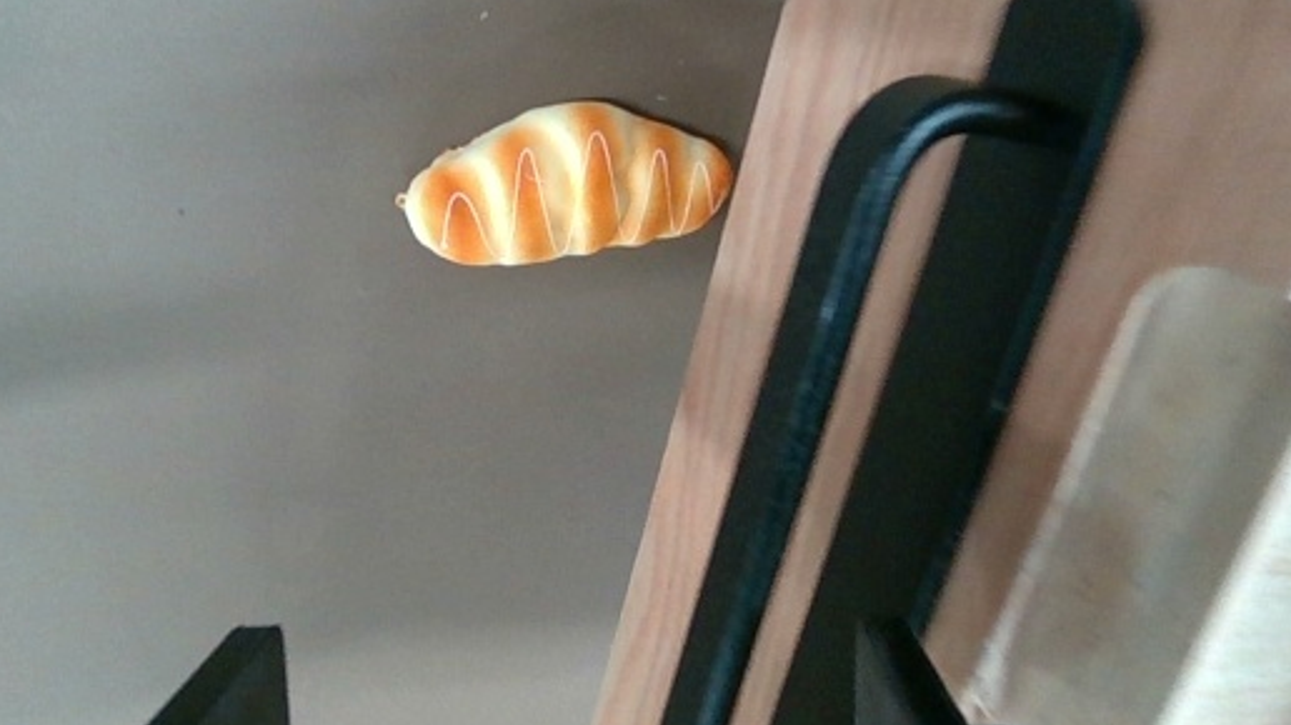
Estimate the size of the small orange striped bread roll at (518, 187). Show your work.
Real size: about 13.1 cm
Edges: (404, 207), (720, 154)
Size in the image = sqrt((720 - 404)^2 + (207 - 154)^2) = 320 px
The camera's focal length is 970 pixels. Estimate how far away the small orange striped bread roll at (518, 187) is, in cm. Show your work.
Depth = focal length * real size / size in the image = 970 * 13.1 / 320 = 39.7 cm
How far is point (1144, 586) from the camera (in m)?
0.147
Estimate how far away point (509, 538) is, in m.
0.462
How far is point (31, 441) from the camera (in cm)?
37.4
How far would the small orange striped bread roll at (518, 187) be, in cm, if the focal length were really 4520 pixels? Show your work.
Depth = focal length * real size / size in the image = 4520 * 13.1 / 320 = 185.0 cm
